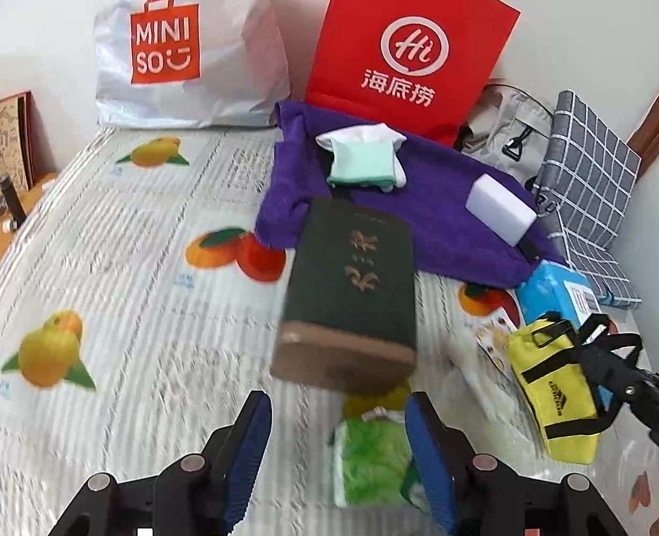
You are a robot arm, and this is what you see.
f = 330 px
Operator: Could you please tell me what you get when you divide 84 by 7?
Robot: Twelve
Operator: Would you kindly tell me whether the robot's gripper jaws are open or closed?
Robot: Open
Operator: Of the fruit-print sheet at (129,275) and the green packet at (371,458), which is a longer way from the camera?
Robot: the fruit-print sheet
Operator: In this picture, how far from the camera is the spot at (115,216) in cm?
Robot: 25.9 centimetres
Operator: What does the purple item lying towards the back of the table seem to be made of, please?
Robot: Soft fabric
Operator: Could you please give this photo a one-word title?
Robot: Clutter
